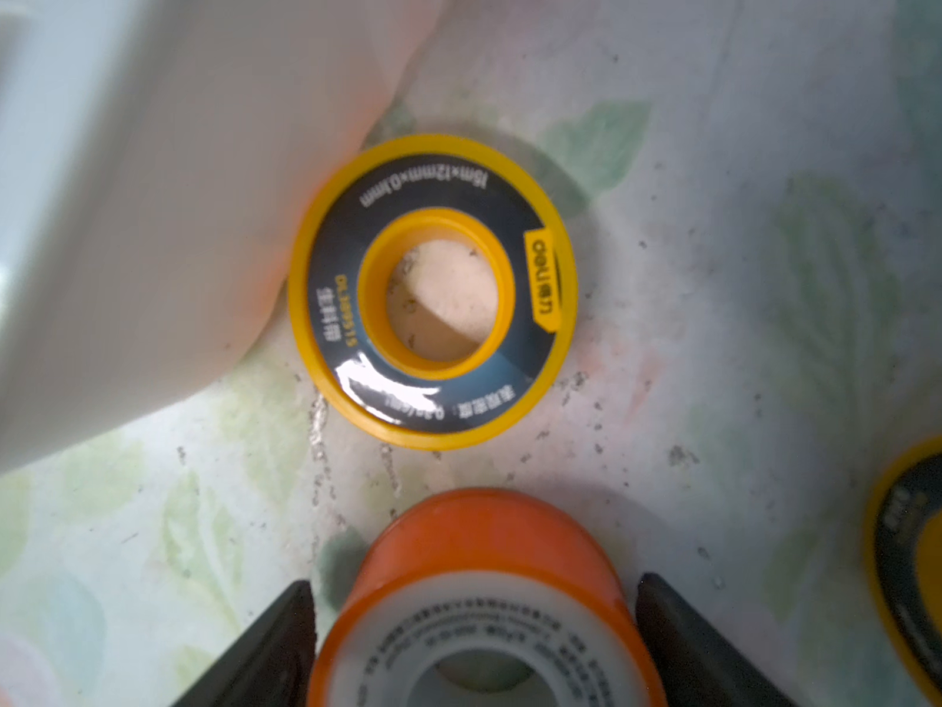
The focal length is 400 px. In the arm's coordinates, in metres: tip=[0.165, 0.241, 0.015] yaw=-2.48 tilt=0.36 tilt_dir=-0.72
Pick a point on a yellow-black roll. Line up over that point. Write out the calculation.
Yellow-black roll: pixel (334, 307)
Spot straight below the gripper: (466, 592)
Gap right in the image ≈ -0.024 m
Gap up in the image ≈ 0.063 m
Image right, in the arm's axes = (cos(yaw), sin(yaw)) = (cos(-2.48), sin(-2.48)) = (-0.789, -0.614)
Image up, in the arm's axes = (-sin(yaw), cos(yaw)) = (0.614, -0.789)
Move = gap right × image right + gap up × image up = -0.024 × (-0.789, -0.614) + 0.063 × (0.614, -0.789) = (0.058, -0.035) m
New position = tip + move = (0.165, 0.241) + (0.058, -0.035) = (0.223, 0.206) m
Length of the move = √(0.058² + (-0.035)²) = 0.068 m
Lined up before the move (within 0.02 m)? 0.068 ≥ 0.02, so no
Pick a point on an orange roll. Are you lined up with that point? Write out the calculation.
Orange roll: pixel (481, 551)
Spot straight below the gripper: (466, 592)
Gap right in the image ≈ 0.004 m
Gap up in the image ≈ 0.020 m
Image right, in the arm's axes = (cos(yaw), sin(yaw)) = (cos(-2.48), sin(-2.48)) = (-0.789, -0.614)
Image up, in the arm's axes = (-sin(yaw), cos(yaw)) = (0.614, -0.789)
Move = gap right × image right + gap up × image up = 0.004 × (-0.789, -0.614) + 0.020 × (0.614, -0.789) = (0.009, -0.018) m
New position = tip + move = (0.165, 0.241) + (0.009, -0.018) = (0.174, 0.223) m
Length of the move = √(0.009² + (-0.018)²) = 0.02012 m
Lined up (within 0.02 m)? 0.02012 ≥ 0.02, so no
